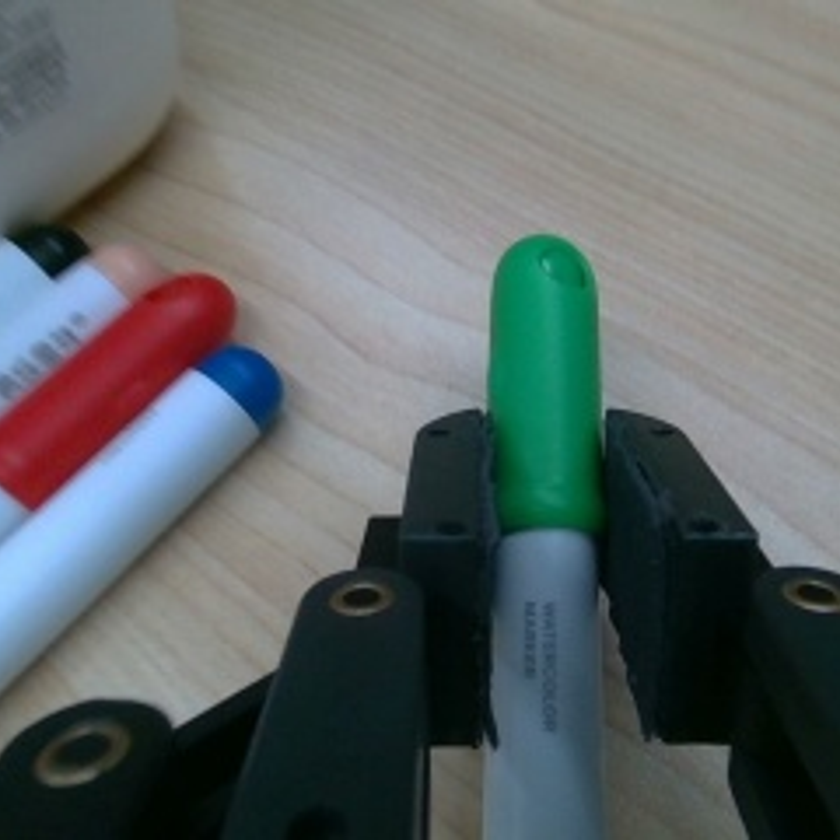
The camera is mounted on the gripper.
From this photo, how wide is the green-capped marker, in m? -> roughly 0.015 meters
Depth to the green-capped marker, please. [m] -> roughly 0.097 meters
